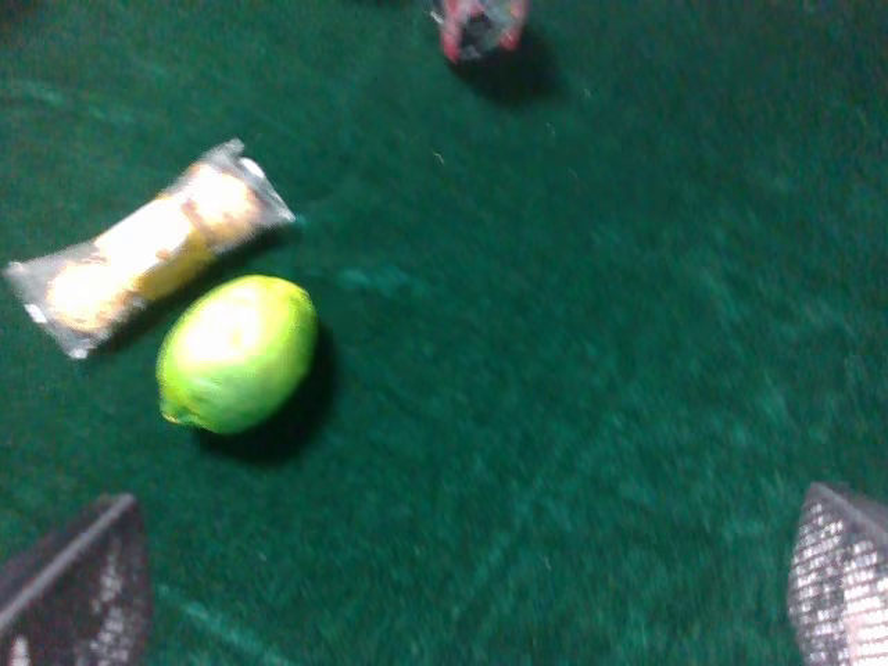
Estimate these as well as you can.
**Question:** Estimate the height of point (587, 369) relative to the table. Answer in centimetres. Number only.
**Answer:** 0.0

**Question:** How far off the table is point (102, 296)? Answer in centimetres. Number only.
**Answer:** 2.4

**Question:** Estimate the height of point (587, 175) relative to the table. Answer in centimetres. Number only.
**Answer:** 0.0

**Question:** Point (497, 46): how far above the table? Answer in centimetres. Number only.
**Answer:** 1.5

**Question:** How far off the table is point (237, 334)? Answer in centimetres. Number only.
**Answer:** 5.9

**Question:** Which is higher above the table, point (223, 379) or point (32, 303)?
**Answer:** point (223, 379)

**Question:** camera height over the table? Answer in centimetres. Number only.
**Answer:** 45.3

